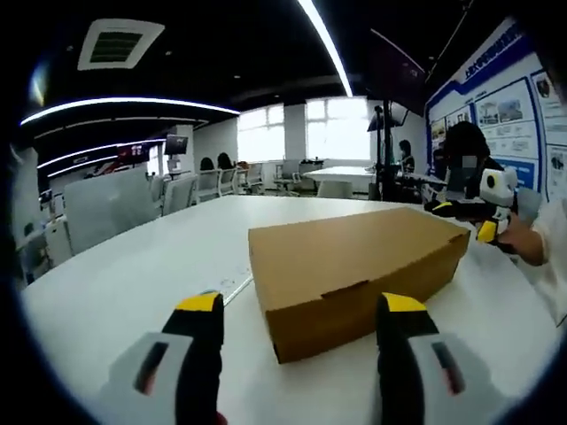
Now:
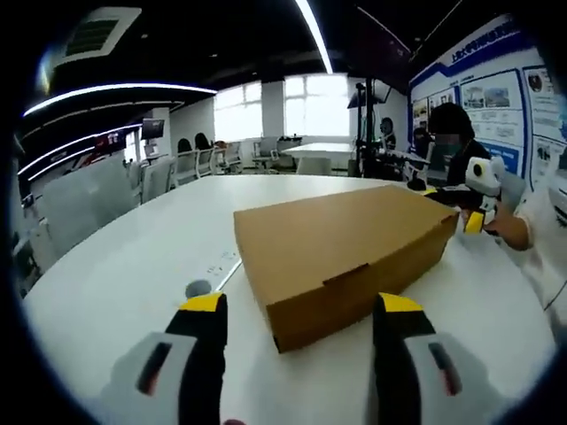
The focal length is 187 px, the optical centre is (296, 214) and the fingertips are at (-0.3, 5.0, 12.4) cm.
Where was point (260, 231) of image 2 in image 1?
[272, 247]
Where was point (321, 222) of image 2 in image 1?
[331, 241]
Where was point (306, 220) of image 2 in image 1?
[318, 238]
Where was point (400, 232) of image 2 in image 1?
[409, 251]
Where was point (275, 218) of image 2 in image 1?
[288, 235]
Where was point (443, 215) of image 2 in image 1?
[454, 234]
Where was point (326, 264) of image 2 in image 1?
[330, 278]
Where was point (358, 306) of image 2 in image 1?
[361, 319]
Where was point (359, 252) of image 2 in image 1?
[365, 269]
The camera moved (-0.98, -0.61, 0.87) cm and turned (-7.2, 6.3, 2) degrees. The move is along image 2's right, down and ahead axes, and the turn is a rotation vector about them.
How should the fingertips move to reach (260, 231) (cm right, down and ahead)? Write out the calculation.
Match in image 1: (272, 247)
Lens distortion: small
With the camera's turn undone = (272, 247) rotated by (7.2, -6.3, -2) degrees = (252, 225)
Shift in x = 252 - 260 = -8 px, too small to triangulate
Depth by eye ≈ 18.2 cm
Right of the camera = (x - centre x) * depth / focal length = (260 - 296) * 18.2 / 187 = -3.5 cm
Down from the camera = (y - centre y) * depth / focal length = (231 - 214) * 18.2 / 187 = 1.7 cm
Offset = (right, down, depth) - fingertips = (-3.5, 1.7, 18.2) - (-0.3, 5.0, 12.4) = (-3.2, -3.3, 5.8) cm
Between the fingers? no
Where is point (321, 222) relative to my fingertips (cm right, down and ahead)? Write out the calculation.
Match in image 1: (331, 241)
Lens distortion: too large to triangulate
Depth by eye ≈ 19.7 cm
Right of the camera = (x - centre x) * depth / focal length = (321 - 296) * 19.7 / 187 = 2.6 cm
Down from the camera = (y - centre y) * depth / focal length = (222 - 214) * 19.7 / 187 = 0.8 cm
Offset = (right, down, depth) - fingertips = (2.6, 0.8, 19.7) - (-0.3, 5.0, 12.4) = (2.9, -4.2, 7.3) cm
Between the fingers? no
